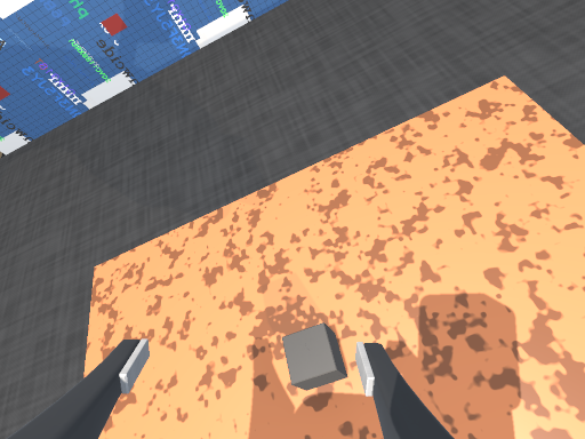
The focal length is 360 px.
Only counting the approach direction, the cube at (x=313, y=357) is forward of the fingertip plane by 2.0 in.
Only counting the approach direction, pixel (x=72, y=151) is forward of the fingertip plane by 13.6 in.
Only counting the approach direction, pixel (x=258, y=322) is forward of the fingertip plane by 3.9 in.
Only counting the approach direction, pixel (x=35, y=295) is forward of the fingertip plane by 7.5 in.
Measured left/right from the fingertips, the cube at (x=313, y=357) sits 1.0 in to the right.
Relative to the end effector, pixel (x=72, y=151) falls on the left.
